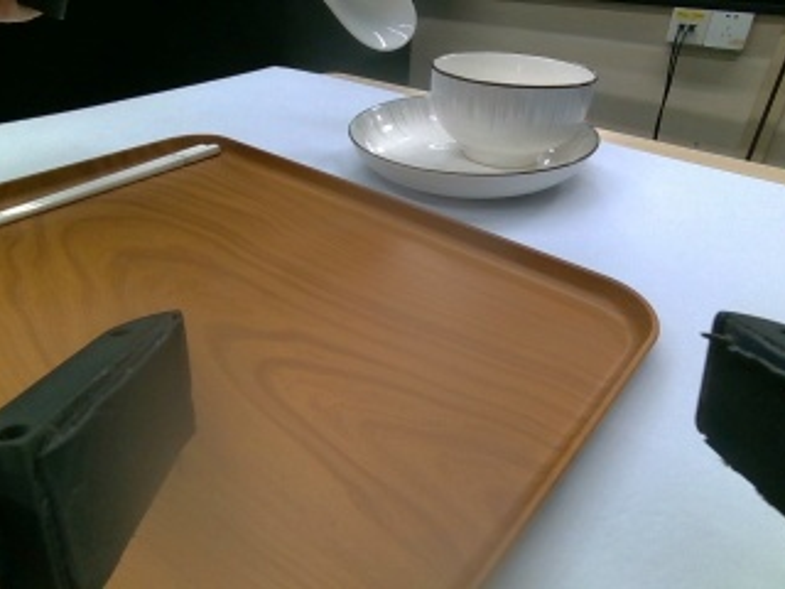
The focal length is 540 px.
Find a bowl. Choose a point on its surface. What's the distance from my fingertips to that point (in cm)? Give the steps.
Where the fingertips would meet: at (438, 325), depth: about 11.2 cm
Bowl: at (511, 99), depth: about 32.8 cm
Ahead = object depth - fingertip depth = 32.8 - 11.2 = 21.6 cm
Right of the fingertips: about 6.2 cm
Down from the fingertips: about -12.6 cm
Total distance = sqrt(ahead^2 + right^2 + down^2) = sqrt(21.6^2 + 6.2^2 + (-12.6)^2) = 25.8 cm
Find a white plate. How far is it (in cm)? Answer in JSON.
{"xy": [405, 146], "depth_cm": 42.5}
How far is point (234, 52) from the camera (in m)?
0.979
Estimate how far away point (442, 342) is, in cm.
23.3
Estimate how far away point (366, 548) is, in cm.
15.7
